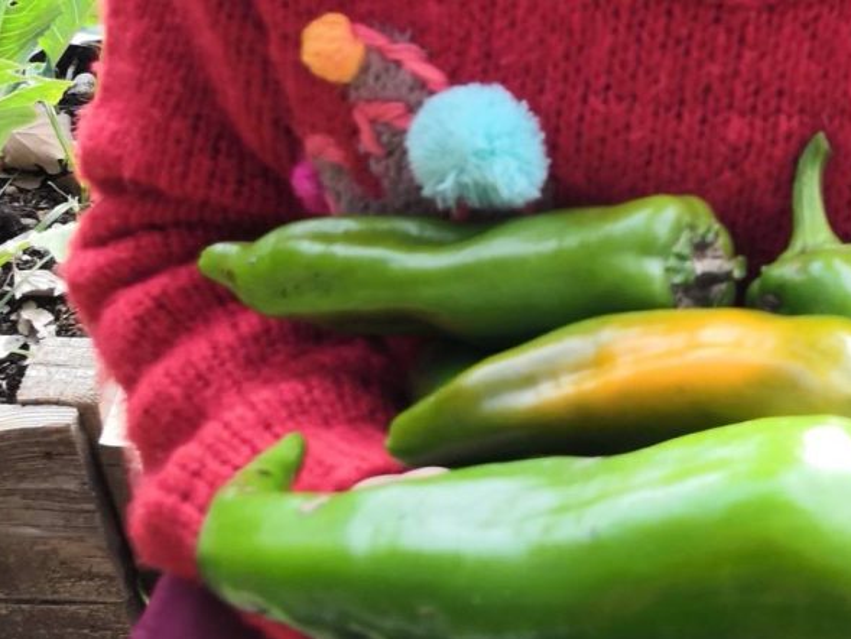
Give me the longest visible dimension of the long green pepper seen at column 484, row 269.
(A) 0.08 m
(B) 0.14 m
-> B
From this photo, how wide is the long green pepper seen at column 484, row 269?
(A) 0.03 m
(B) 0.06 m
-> A
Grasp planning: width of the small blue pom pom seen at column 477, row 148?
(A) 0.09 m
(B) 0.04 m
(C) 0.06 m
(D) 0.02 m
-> B
